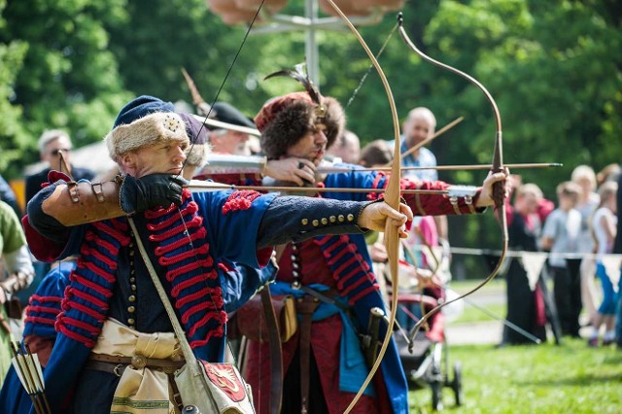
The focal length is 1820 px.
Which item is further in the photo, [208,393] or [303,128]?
[303,128]

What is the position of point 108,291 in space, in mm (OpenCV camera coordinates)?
(-678, 281, 6088)

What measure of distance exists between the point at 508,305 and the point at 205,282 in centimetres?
1440

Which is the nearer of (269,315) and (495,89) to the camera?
(269,315)

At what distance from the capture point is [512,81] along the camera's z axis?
42672 mm

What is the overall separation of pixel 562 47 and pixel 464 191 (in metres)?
35.4

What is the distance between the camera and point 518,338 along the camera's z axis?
786 inches

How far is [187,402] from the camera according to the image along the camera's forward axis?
5.77m

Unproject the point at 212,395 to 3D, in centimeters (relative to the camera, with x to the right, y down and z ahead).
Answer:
(-31, 59, 573)

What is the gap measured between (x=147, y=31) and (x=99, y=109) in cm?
716

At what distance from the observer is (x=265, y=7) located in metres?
13.7

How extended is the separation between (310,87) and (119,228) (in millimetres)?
2310

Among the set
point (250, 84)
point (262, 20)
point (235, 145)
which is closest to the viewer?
point (235, 145)

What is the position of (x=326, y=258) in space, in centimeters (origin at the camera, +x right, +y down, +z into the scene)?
(7, 23, 818)

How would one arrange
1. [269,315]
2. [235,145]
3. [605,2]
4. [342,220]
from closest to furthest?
[342,220]
[269,315]
[235,145]
[605,2]

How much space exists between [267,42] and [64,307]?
148ft

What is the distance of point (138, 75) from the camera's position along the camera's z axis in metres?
47.6

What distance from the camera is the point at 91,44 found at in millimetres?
41289

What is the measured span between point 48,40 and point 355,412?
33688mm

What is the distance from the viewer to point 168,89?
161 feet

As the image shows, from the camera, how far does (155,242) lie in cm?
613

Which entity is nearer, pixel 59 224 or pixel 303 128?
pixel 59 224

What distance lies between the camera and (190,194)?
6.27m
